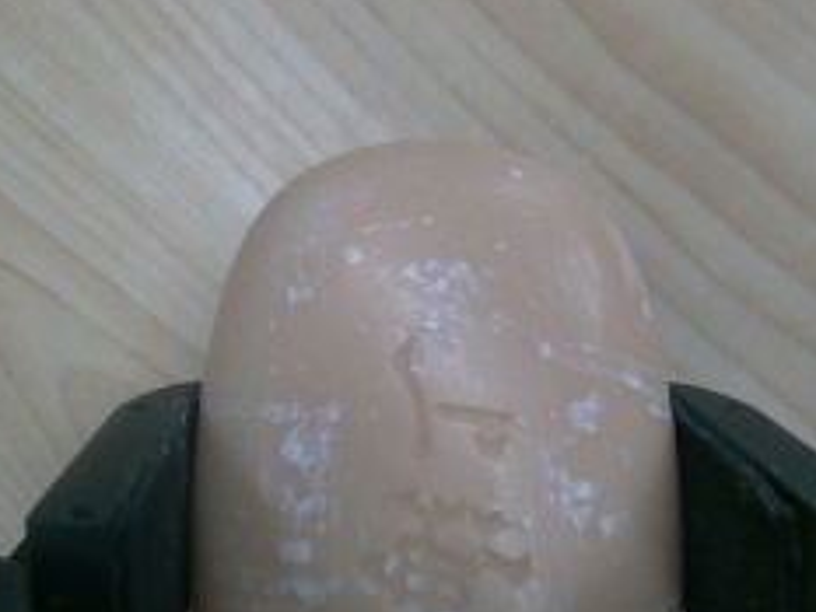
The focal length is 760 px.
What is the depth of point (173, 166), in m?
0.136
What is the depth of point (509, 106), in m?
0.139
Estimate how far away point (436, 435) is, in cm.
7.0
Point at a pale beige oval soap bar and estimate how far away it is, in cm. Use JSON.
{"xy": [436, 578], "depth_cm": 6.8}
